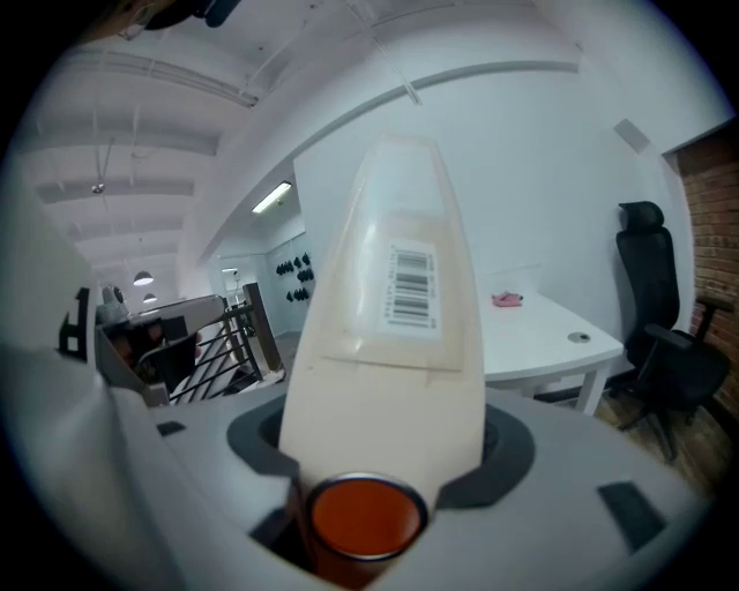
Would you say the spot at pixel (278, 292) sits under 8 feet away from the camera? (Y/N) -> N.
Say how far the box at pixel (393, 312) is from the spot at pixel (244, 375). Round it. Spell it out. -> Eleven feet.
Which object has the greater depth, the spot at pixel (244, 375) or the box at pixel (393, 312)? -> The spot at pixel (244, 375).
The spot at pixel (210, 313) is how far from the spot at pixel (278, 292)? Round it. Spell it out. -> Seventeen feet.
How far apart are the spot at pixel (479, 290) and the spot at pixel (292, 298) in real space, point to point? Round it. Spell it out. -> Fifteen feet.
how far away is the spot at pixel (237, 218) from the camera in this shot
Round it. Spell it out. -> Six feet.
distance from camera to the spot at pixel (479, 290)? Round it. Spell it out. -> Three feet.
